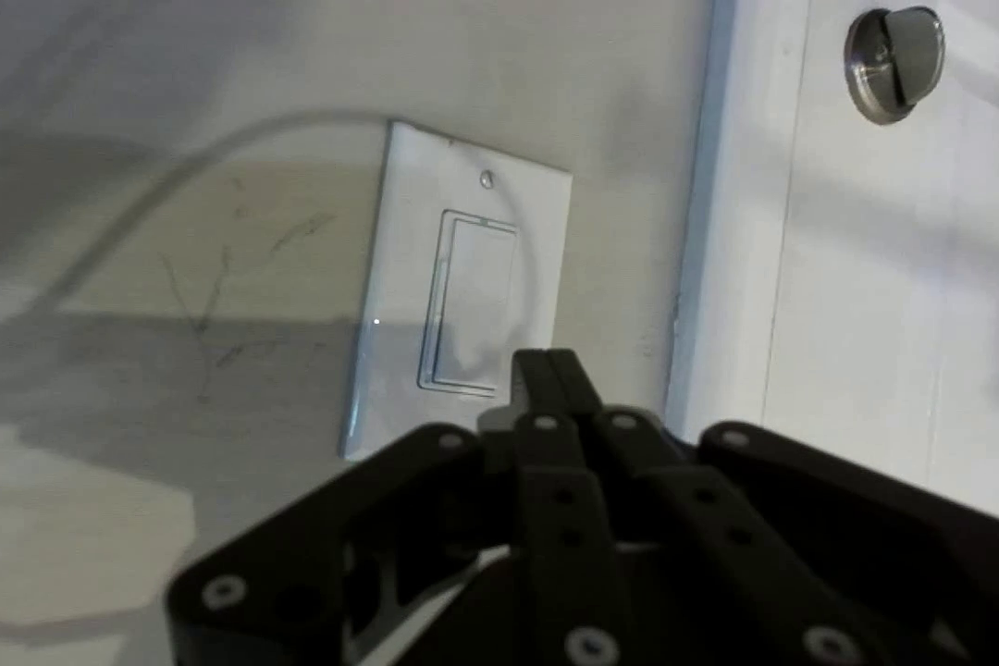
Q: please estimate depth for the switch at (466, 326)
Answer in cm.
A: 25.4 cm
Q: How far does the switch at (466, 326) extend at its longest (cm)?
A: 6.6 cm
